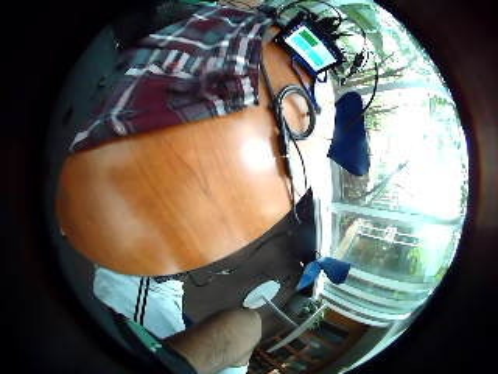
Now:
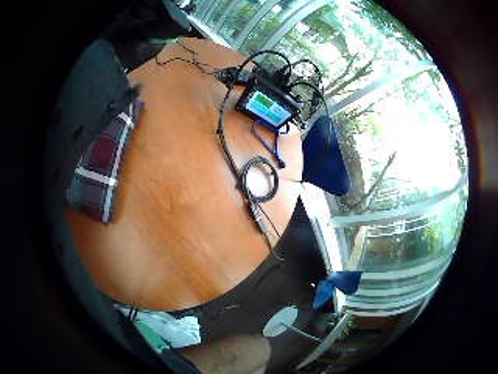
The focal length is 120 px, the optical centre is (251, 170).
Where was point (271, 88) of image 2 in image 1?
[319, 27]
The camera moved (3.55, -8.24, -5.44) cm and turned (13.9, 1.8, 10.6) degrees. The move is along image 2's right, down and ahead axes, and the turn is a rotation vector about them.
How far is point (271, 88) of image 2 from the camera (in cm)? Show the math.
Same point in image 1: (319, 27)
Lens distortion: too large to triangulate
Estimated depth ≈ 23.4 cm
